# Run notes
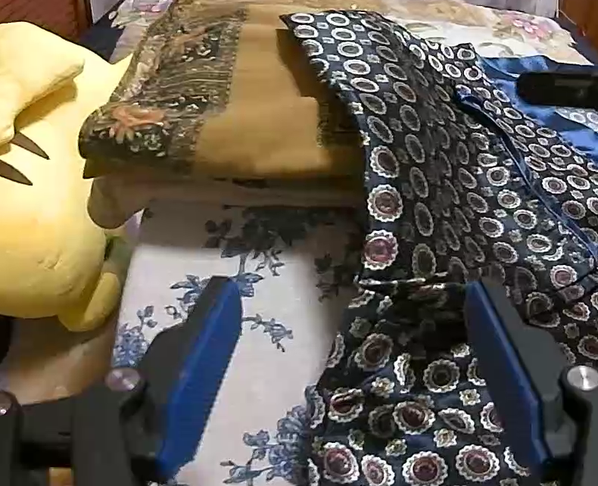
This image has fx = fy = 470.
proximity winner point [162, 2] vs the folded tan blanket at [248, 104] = The folded tan blanket at [248, 104].
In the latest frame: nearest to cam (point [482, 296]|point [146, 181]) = Point [482, 296].
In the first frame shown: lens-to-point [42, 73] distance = 44cm.
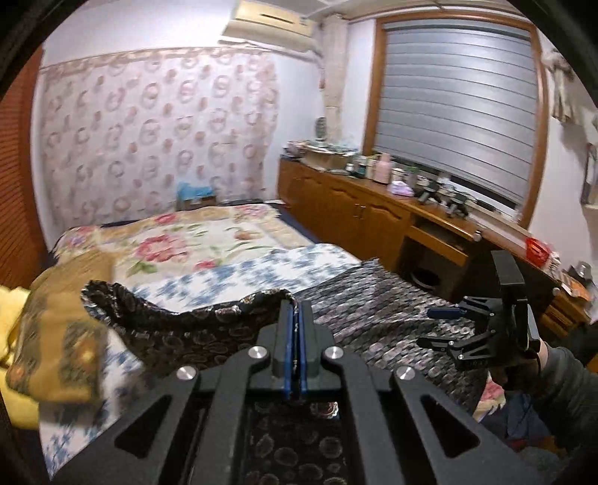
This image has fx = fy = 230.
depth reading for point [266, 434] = 18cm.
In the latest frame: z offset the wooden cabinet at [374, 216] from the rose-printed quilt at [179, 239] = 36cm.
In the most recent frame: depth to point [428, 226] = 118cm.
